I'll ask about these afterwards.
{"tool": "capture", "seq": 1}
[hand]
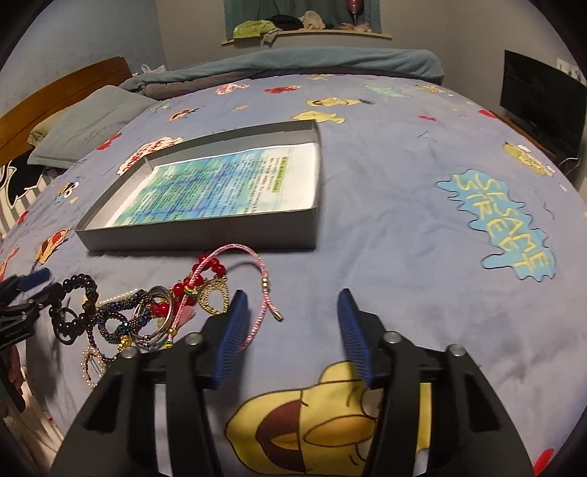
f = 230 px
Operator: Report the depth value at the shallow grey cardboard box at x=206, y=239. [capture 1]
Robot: Approximately 0.164 m.
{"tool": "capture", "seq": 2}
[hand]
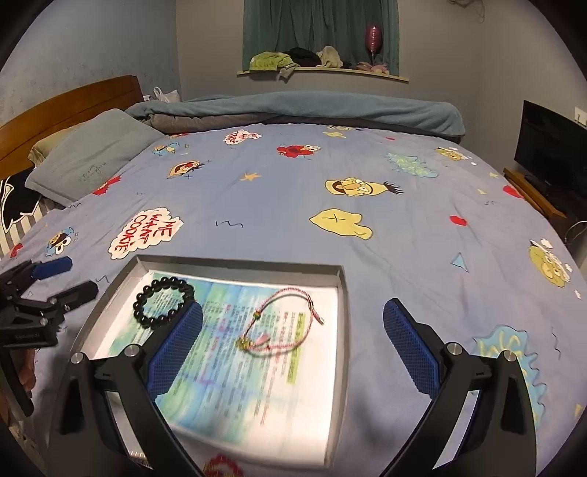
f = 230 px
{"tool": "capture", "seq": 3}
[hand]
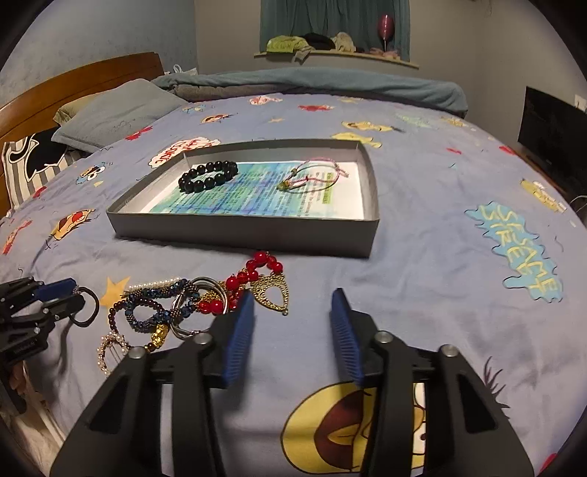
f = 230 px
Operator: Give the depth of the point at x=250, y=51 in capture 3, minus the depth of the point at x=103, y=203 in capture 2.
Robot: 1.194 m.
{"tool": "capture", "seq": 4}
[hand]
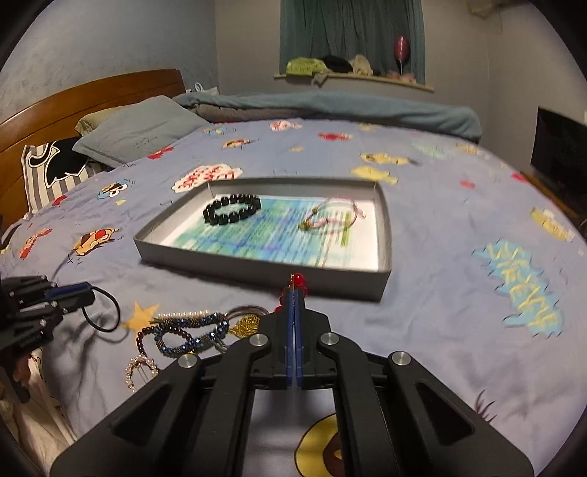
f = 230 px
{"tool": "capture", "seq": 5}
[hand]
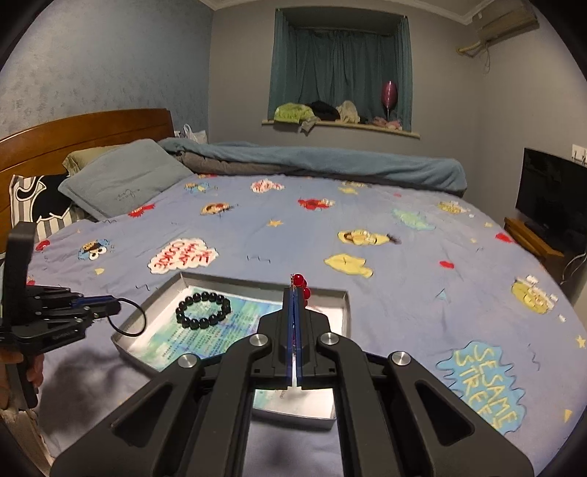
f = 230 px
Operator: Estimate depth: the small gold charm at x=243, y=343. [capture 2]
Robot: Approximately 0.205 m.
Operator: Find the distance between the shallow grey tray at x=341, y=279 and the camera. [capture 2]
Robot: Approximately 0.224 m.
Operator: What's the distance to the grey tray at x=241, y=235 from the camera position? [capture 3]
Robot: Approximately 0.178 m.
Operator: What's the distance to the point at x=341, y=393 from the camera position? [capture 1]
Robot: Approximately 0.090 m.
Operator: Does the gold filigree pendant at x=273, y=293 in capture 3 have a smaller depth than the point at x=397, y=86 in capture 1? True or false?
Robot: True.
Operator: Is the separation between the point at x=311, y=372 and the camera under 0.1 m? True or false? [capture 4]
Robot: True.
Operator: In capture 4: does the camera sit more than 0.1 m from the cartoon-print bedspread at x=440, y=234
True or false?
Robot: True.
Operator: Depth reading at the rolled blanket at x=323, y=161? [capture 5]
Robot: Approximately 1.122 m.
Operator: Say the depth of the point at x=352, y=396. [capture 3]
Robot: Approximately 0.090 m.
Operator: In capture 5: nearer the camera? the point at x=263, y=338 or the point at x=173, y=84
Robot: The point at x=263, y=338.
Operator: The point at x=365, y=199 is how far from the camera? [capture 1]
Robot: Approximately 0.197 m.
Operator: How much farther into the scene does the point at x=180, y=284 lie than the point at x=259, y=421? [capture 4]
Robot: Approximately 0.109 m.
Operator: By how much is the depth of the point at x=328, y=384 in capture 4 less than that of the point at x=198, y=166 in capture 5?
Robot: 1.137 m.
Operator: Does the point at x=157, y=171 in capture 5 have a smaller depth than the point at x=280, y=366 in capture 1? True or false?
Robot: False.
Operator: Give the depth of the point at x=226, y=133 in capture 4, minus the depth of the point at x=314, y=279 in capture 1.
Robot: 0.744 m.
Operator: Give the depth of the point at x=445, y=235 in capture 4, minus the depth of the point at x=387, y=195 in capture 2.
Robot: -0.168 m.
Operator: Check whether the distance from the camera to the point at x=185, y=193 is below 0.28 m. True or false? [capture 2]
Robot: False.
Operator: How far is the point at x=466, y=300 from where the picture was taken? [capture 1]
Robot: Approximately 0.117 m.
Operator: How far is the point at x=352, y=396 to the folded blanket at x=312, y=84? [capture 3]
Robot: Approximately 1.221 m.
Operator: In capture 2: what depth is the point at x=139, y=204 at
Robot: Approximately 0.454 m.
